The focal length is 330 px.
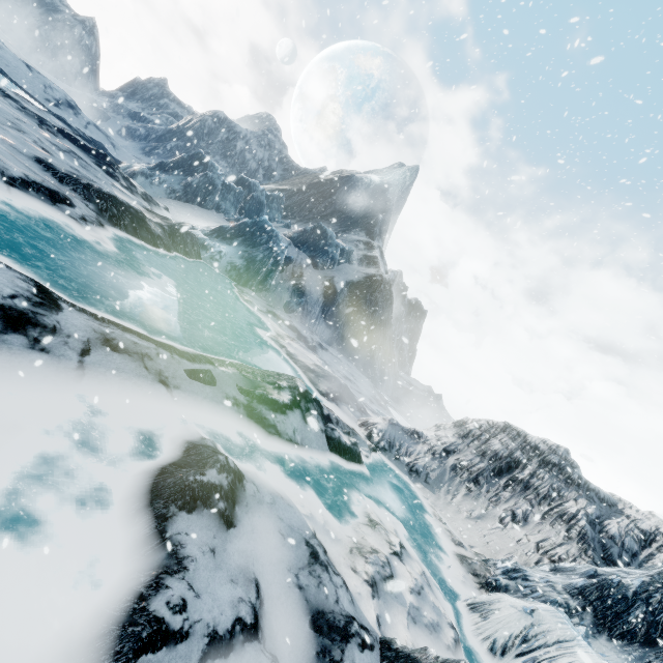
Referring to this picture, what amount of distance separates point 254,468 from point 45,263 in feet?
22.7

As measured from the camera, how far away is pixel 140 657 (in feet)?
8.66

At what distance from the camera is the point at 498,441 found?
1558 centimetres

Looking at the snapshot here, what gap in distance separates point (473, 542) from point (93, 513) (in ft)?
40.5

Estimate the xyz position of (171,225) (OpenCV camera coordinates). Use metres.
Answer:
(-9.86, -6.54, 20.42)

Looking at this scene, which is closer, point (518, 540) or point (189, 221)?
point (518, 540)

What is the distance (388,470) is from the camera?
42.8 ft

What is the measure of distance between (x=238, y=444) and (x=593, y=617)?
1054 cm

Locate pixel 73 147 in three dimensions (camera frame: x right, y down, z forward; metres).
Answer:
(-16.65, -11.85, 21.36)

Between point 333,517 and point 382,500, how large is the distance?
3.82 meters

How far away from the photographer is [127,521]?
3773 millimetres

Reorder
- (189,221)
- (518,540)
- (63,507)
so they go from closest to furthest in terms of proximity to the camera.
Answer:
(63,507) < (518,540) < (189,221)

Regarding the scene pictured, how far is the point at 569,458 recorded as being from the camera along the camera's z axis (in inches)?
589

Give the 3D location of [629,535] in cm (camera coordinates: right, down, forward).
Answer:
(1161, 793, 1292)

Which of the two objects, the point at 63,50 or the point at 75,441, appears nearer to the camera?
the point at 75,441

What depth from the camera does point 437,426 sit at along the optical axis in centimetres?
1731

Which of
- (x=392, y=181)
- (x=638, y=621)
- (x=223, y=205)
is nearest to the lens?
(x=638, y=621)

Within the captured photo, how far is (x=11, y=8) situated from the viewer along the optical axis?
71.9 metres

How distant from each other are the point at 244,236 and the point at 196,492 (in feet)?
92.5

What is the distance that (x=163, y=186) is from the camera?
33.8m

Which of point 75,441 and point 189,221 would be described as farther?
point 189,221

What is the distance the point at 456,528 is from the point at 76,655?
12.3m

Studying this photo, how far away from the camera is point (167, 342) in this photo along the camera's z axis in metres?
8.35
